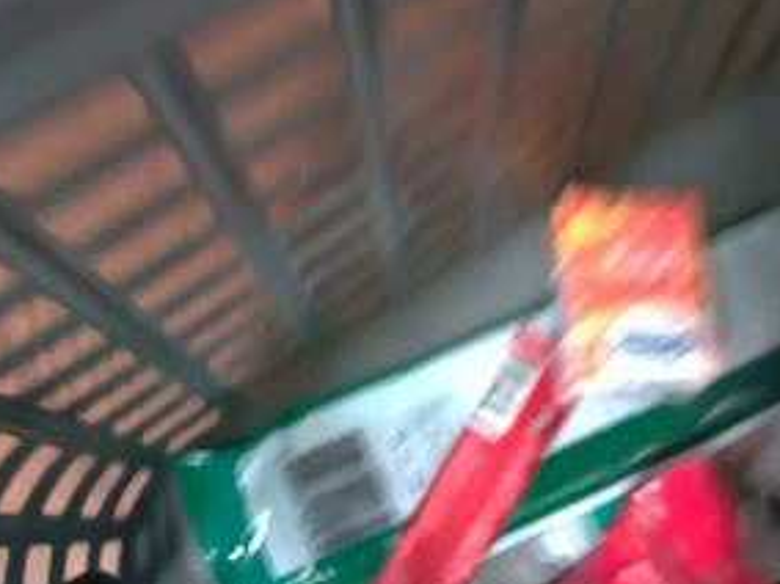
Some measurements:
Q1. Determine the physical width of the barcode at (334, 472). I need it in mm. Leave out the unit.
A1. 30

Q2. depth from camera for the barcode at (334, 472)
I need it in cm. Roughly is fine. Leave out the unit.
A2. 33

